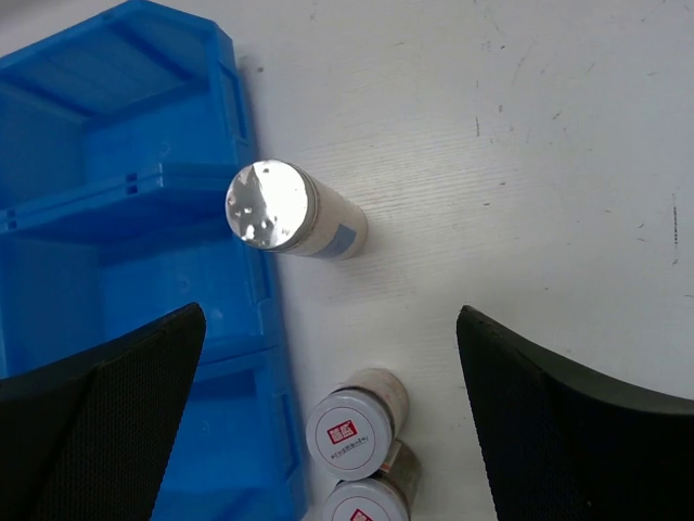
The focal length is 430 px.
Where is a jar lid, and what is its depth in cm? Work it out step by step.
Location: (348, 429)
Edge pixels: (310, 415), (387, 453)
Apparent size = sqrt((387 - 310)^2 + (453 - 415)^2) = 86 px
Actual size: about 6.0 cm
Distance from the camera = focal length * actual size / apparent size = 430 * 6.0 / 86 = 30.0 cm
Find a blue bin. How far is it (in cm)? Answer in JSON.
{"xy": [126, 132], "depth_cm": 47.8}
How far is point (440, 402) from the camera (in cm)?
37.4
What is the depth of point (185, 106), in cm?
45.7
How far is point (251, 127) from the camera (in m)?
0.424
